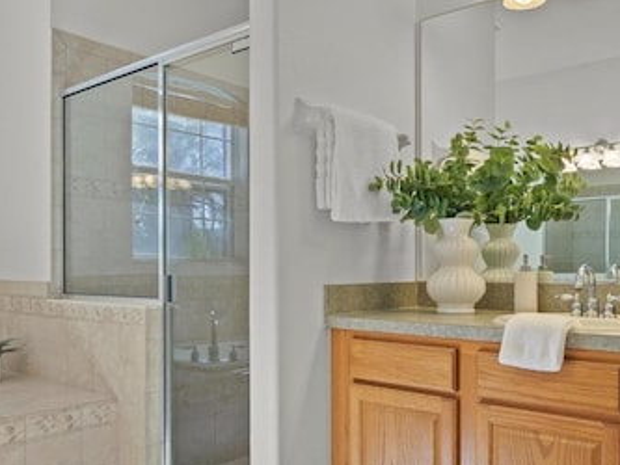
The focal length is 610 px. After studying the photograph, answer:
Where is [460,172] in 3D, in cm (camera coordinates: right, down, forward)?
(52, -21, 208)

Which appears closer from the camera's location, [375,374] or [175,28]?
[375,374]

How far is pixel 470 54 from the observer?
233 cm

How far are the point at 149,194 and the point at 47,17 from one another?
45.8 inches

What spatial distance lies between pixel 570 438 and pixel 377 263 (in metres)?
0.96

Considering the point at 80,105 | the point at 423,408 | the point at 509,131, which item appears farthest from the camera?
the point at 80,105

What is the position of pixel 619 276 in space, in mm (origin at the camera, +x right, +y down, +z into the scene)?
(1013, 144, 1909)

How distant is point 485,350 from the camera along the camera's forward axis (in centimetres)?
165

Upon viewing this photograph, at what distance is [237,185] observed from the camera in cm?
255

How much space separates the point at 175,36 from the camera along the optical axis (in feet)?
11.8

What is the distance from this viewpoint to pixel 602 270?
6.49 feet

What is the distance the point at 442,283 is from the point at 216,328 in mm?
995

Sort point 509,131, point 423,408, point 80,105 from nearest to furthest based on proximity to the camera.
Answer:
point 423,408, point 509,131, point 80,105

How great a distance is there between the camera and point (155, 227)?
2.75m

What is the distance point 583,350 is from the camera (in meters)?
1.47

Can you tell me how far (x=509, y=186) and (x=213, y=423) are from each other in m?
1.52

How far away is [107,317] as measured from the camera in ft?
8.85

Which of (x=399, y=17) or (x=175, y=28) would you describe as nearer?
(x=399, y=17)

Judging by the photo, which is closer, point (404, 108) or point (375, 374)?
point (375, 374)

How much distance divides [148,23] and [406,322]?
8.35 feet

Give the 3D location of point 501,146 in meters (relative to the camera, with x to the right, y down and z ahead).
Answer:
(0.71, -0.32, 2.22)

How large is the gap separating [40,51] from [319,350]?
2.30 metres

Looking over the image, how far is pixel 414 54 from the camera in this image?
8.03 ft
